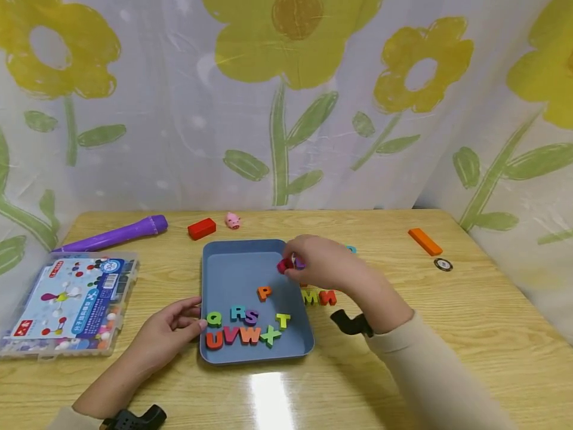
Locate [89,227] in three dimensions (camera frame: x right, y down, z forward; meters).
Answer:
(-0.469, 0.033, 0.652)

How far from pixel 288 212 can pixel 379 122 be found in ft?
1.07

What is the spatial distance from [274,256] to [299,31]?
0.47m

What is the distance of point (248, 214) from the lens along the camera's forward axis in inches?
30.04

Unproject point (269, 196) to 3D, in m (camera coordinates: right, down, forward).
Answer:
(-0.043, -0.053, 0.737)

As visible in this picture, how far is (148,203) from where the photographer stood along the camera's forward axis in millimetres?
690

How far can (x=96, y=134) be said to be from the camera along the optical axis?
520 mm

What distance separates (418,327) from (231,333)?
293mm

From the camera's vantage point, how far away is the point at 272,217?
30.27 inches

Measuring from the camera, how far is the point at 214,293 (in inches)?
22.28

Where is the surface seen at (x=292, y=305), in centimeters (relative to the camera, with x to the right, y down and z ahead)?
(1.1, 19.4, 56.2)

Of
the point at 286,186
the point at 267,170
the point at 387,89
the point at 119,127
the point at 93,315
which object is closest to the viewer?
the point at 93,315

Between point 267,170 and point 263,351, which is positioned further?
point 267,170

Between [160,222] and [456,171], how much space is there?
0.78m

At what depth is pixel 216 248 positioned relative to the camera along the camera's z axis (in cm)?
65.6

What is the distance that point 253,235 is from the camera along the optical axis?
2.307 ft

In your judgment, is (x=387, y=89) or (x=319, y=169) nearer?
(x=387, y=89)

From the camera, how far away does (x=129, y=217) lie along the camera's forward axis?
27.37 inches

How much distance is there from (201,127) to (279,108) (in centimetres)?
15.4

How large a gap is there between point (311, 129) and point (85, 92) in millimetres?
419

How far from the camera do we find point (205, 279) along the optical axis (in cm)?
58.8

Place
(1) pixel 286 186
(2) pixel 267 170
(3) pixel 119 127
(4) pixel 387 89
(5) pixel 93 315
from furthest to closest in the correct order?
(1) pixel 286 186 → (2) pixel 267 170 → (4) pixel 387 89 → (3) pixel 119 127 → (5) pixel 93 315
